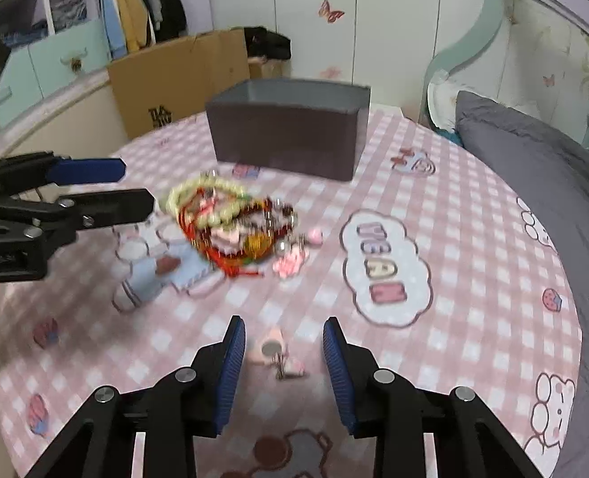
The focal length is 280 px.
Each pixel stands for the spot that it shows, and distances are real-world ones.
Question: How far is the spot at (119, 134) from the spot at (308, 115)? Use a full sentence.
Answer: The spot at (119, 134) and the spot at (308, 115) sit about 104.4cm from each other.

Question: how far past the spot at (207, 361) is the spot at (440, 245), depth-wise
Use a full sentence.
Answer: Along the optical axis, the spot at (440, 245) is offset behind the spot at (207, 361) by 10.6cm.

Question: Say how far the spot at (207, 361) is from the spot at (386, 80). Use a full sentence.
Answer: From the spot at (207, 361) to the spot at (386, 80) it is 148.2cm.

